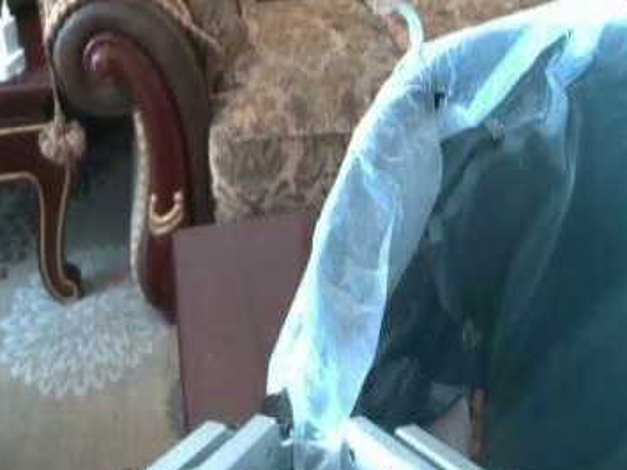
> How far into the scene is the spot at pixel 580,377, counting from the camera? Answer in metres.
0.33 metres
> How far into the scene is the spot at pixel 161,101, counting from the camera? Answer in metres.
1.23 metres
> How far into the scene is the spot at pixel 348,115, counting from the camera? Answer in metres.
1.32 metres
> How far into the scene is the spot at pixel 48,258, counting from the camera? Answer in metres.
1.44 metres
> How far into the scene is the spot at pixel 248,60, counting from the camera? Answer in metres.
1.40 metres
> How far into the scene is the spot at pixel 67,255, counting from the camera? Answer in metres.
1.63 metres
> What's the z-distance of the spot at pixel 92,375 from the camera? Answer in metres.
1.37 metres
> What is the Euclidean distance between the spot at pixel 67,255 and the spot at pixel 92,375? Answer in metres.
0.38 metres
